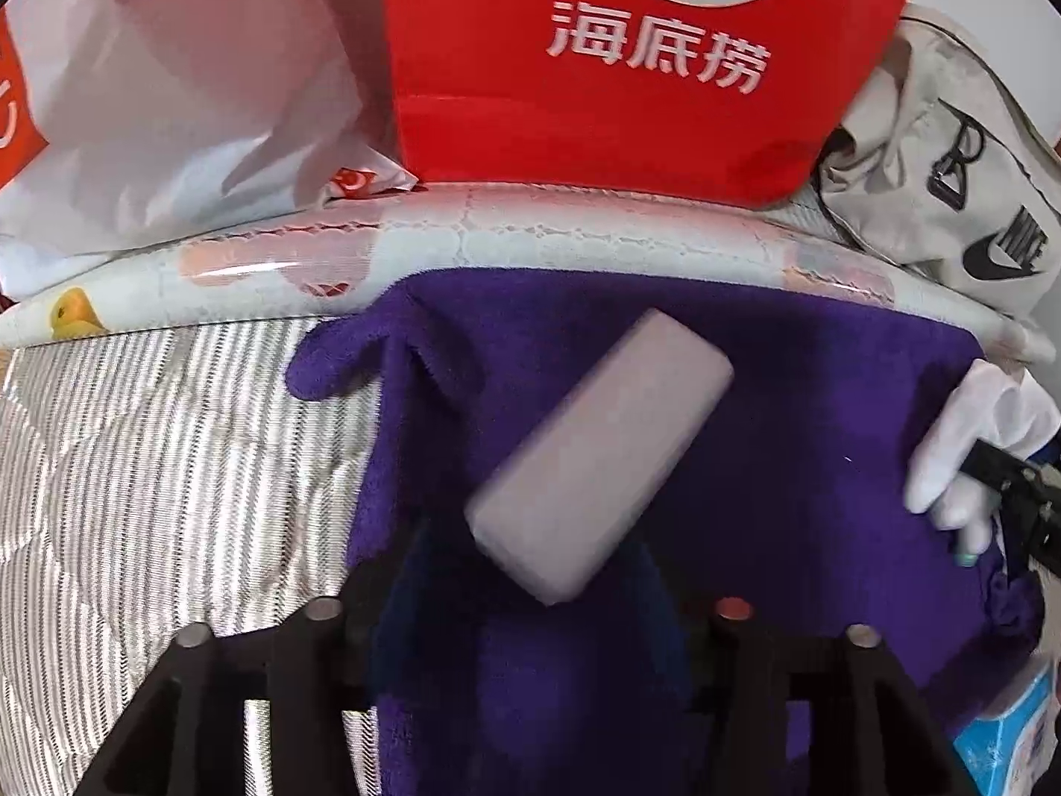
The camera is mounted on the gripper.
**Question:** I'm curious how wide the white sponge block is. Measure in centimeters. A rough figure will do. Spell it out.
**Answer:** Three centimetres

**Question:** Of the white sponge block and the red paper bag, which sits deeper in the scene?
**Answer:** The red paper bag

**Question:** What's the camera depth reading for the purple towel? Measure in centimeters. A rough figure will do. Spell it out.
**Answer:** Twelve centimetres

